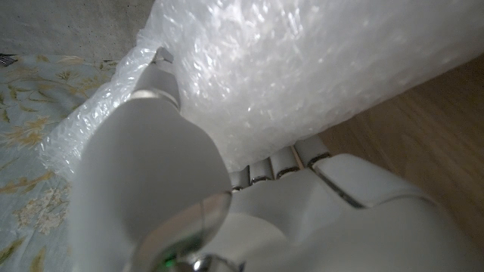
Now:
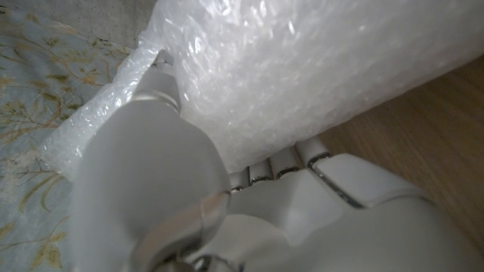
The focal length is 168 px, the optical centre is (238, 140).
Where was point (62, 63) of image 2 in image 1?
[80, 93]
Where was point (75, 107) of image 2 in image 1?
hidden
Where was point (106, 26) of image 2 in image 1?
[105, 46]
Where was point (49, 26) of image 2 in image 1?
[58, 62]
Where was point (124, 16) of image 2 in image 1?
[119, 31]
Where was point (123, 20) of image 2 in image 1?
[119, 35]
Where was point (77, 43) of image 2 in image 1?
[86, 70]
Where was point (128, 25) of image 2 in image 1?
[125, 39]
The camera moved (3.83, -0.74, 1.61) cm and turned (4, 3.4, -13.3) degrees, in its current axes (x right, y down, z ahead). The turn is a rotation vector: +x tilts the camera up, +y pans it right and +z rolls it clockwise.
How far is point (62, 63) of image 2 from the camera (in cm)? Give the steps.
Same point in image 1: (80, 93)
Lens distortion: small, but non-square pixels can throw off triangulation
Depth ~ 53.9 cm
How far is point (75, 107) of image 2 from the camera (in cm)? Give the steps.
Same point in image 1: hidden, so can't triangulate
Depth ~ 45.8 cm
